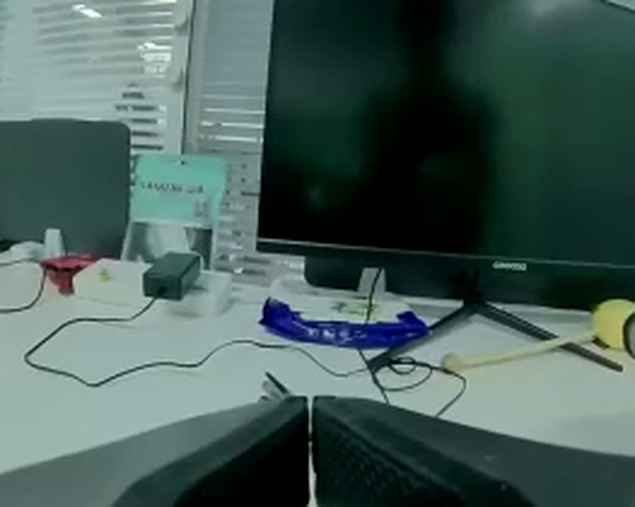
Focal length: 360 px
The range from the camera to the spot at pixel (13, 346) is 12.7 in.
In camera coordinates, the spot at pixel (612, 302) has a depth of 17.7 in.
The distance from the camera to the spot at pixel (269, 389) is 13.0 in.
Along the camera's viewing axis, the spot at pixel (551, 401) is 13.0 in out.
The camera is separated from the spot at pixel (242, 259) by 22.8 in.
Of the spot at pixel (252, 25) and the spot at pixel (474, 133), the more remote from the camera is the spot at pixel (252, 25).
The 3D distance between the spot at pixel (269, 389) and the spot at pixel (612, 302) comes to 19.3 in.
